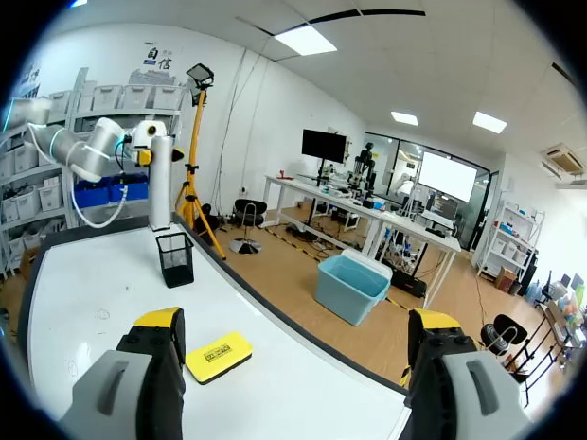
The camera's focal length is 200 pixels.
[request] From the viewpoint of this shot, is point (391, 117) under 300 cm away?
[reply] no
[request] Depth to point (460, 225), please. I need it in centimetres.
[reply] I'd say 389.3 cm.
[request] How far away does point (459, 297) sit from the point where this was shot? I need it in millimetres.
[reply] 1738 mm.
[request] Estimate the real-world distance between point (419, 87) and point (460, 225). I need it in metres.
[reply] approx 3.717 m
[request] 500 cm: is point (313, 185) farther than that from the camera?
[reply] no
